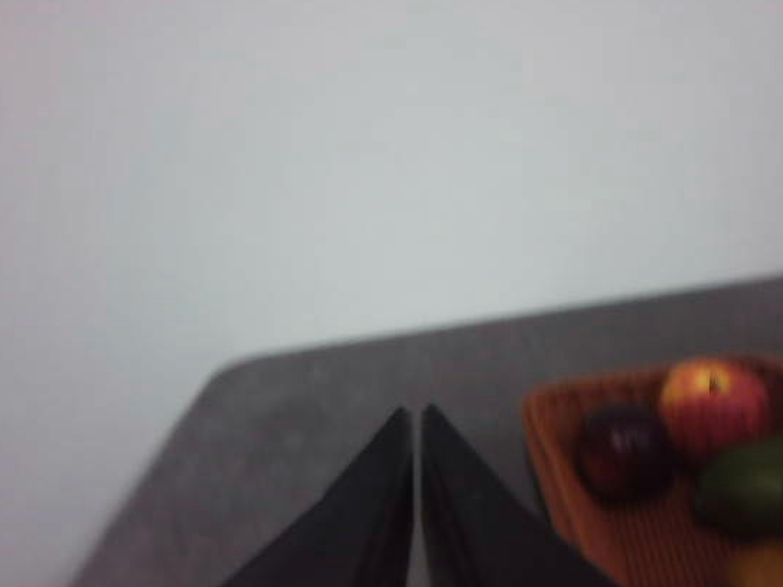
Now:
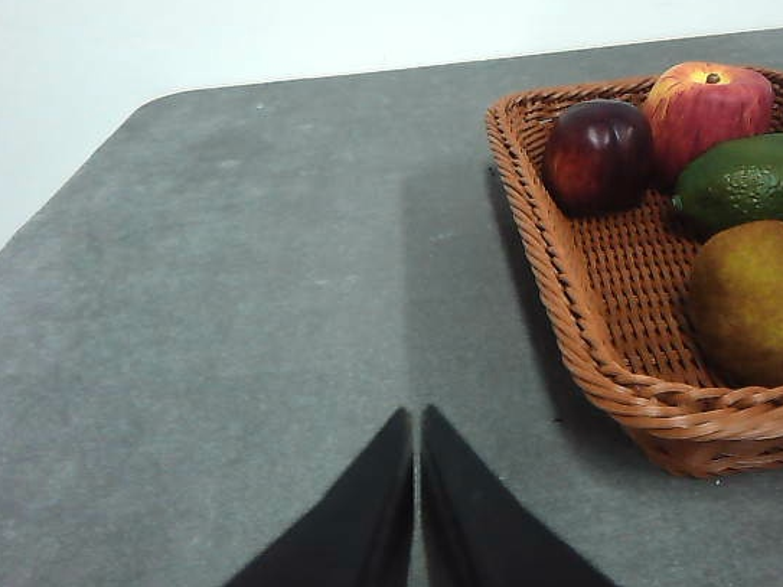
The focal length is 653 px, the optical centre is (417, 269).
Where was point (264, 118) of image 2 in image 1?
[322, 386]
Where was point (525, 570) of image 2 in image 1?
on the gripper
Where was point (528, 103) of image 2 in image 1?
[557, 398]
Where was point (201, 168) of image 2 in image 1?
[269, 444]
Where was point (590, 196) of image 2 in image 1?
[621, 493]
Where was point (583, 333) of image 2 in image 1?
out of view
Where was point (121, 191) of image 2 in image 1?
[200, 473]
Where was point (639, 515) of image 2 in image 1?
out of view
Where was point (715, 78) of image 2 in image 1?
[717, 387]
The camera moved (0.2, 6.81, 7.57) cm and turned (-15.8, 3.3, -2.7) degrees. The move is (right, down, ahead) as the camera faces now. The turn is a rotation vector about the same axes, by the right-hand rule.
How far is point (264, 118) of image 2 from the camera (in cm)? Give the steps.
In image 1: (322, 386)
Lens distortion: small
With the camera's turn undone = (322, 386) rotated by (15.8, -3.3, 2.7) degrees = (283, 199)
Parallax in y = 199 - 118 = 81 px
Pixels from centre = 199 - 269 = -70 px
Depth = (focal length * move down - pixels from centre * move ahead) / parallax = (653 * 6.81 - (-70) * 7.57) / 81 = (4446.93 - (-529.9)) / 81 = 4976.83 / 81 = 61.4 cm
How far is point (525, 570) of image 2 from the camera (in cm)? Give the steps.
In image 1: it moves with the camera, so can't triangulate
Depth ≈ 7.2 cm
